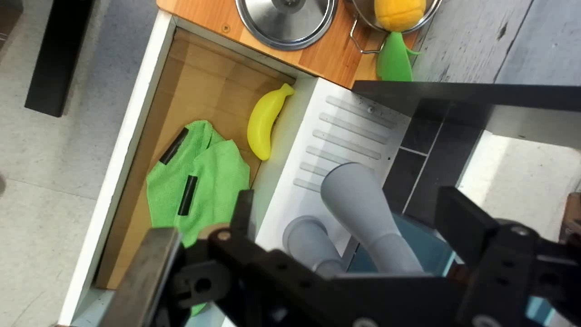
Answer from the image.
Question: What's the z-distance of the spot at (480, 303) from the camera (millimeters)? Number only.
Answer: 74

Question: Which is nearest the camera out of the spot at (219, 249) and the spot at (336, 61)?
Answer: spot at (219, 249)

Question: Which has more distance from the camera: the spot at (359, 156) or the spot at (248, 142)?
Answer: spot at (248, 142)

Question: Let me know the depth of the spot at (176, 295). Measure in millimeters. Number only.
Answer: 104

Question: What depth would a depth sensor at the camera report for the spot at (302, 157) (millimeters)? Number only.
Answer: 348

